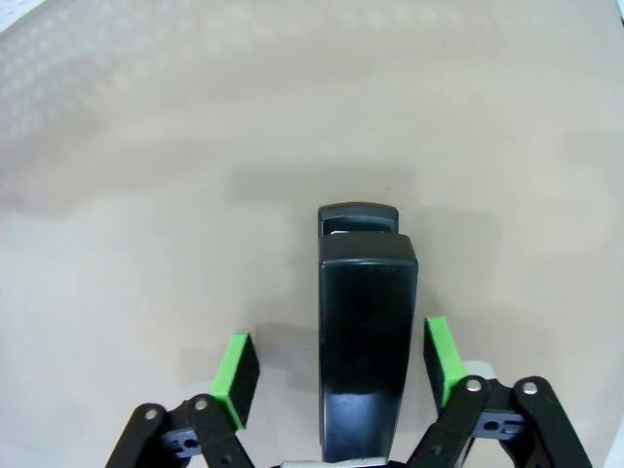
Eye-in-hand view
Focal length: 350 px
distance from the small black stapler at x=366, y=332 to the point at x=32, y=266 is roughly 18.8 centimetres
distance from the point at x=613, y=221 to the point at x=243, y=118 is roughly 19.5 centimetres
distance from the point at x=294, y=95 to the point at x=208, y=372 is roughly 13.6 centimetres
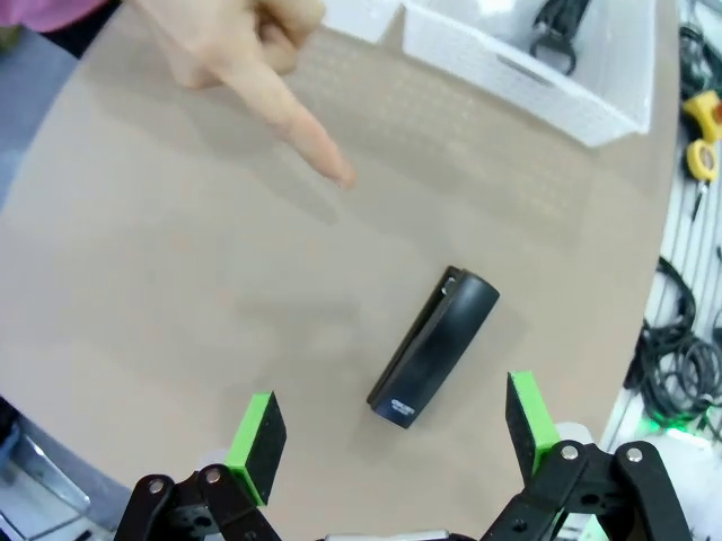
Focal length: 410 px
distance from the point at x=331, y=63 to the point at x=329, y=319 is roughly 21.1 centimetres
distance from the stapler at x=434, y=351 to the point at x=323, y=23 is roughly 28.8 centimetres
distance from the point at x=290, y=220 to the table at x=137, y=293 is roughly 13.5 centimetres
